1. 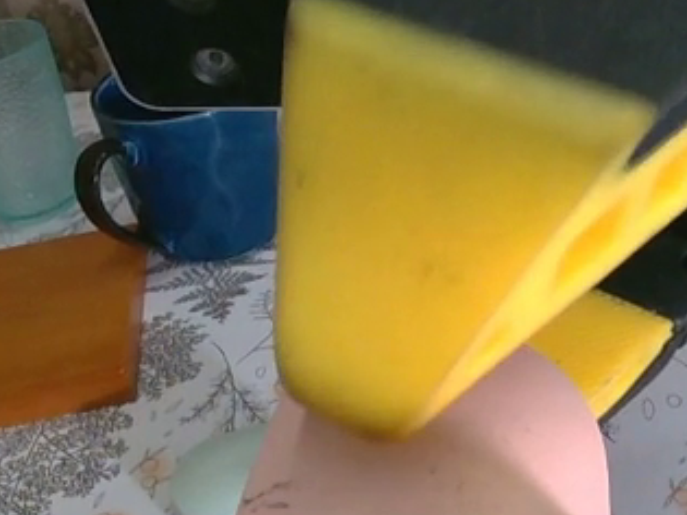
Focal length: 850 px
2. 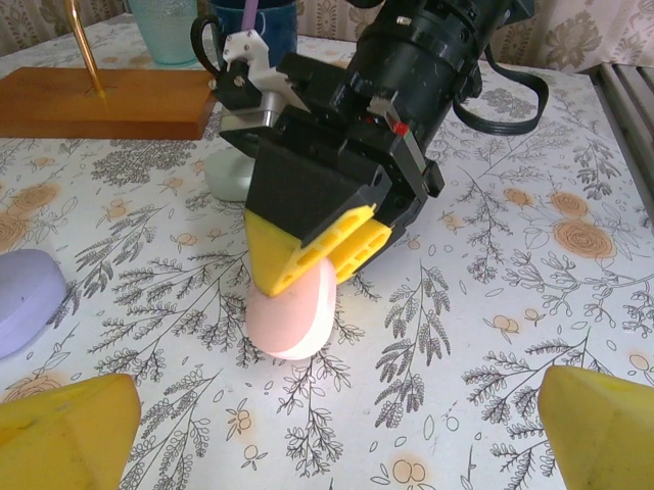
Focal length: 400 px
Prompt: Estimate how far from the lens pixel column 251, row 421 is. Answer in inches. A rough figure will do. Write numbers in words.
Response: Seven inches

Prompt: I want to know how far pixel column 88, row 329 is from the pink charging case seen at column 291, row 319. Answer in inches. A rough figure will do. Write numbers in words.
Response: Five inches

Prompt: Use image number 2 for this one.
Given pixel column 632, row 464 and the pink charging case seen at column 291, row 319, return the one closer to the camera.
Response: Pixel column 632, row 464

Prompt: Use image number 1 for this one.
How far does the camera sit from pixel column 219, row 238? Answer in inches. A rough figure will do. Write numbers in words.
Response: Seventeen inches

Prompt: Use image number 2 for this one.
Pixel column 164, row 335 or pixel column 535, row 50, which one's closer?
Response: Pixel column 164, row 335

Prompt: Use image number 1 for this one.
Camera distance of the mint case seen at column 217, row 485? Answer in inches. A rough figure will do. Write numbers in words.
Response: Eleven inches

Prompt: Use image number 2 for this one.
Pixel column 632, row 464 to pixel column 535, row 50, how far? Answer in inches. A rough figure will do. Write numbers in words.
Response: Twenty-five inches

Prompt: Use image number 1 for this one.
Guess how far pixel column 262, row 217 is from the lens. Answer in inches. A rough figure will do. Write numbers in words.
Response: Seventeen inches

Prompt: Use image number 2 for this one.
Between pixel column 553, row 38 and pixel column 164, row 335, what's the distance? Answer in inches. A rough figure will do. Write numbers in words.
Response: Twenty-four inches

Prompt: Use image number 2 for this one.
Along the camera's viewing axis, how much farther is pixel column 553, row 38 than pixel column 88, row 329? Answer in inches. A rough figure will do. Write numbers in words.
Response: Thirteen inches

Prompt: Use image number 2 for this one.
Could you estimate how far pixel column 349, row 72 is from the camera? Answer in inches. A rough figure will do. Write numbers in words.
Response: Six inches

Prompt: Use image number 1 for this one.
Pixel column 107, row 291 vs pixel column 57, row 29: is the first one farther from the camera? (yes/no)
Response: No

